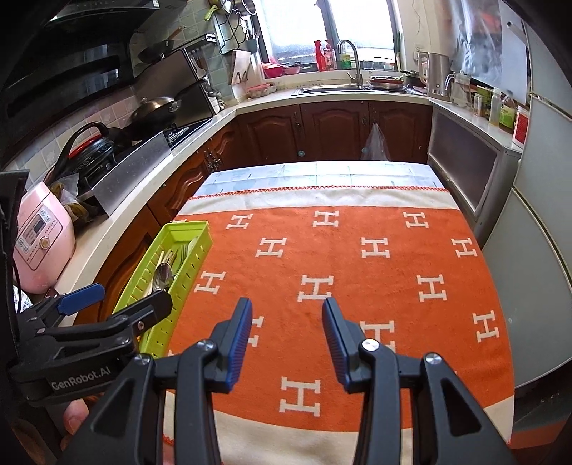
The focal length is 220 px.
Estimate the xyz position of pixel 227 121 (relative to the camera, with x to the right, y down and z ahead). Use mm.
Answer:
(-286, -600, 903)

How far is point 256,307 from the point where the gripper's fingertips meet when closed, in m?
0.179

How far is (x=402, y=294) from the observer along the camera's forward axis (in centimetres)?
26.6

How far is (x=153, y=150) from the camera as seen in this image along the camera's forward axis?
541mm

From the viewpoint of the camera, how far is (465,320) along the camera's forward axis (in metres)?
0.213

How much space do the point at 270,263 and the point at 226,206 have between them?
210 mm

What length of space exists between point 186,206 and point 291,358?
45.9 centimetres

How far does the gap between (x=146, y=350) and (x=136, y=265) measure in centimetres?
33.3

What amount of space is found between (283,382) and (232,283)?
0.172 metres

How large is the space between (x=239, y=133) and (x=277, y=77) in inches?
25.48

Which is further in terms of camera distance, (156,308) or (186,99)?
(186,99)

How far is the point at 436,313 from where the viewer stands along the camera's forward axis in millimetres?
234

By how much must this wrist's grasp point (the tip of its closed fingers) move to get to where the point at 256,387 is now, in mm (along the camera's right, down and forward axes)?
(-37, 129, 89)

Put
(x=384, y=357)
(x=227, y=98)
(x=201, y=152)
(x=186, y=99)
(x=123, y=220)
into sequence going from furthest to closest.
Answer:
1. (x=227, y=98)
2. (x=186, y=99)
3. (x=201, y=152)
4. (x=123, y=220)
5. (x=384, y=357)

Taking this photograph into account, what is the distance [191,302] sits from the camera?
0.319 meters

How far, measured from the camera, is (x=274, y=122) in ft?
3.413

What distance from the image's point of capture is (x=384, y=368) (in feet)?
0.213

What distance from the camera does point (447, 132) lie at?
71.0 centimetres

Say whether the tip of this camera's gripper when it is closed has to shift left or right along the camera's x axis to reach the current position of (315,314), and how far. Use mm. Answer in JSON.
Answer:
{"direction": "right", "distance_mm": 36}

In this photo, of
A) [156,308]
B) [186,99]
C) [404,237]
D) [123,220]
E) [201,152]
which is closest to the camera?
[156,308]

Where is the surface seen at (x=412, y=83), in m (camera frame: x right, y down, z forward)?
(0.833, -1.074, 0.962)

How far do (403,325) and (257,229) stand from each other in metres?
0.297

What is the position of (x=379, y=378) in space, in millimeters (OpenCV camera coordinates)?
(32, 46, 60)

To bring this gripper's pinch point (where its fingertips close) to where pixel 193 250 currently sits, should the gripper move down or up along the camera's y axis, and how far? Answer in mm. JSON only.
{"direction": "up", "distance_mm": 30}

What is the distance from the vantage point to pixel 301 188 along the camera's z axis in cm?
47.5

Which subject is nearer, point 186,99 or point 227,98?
point 186,99

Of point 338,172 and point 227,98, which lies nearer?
point 338,172
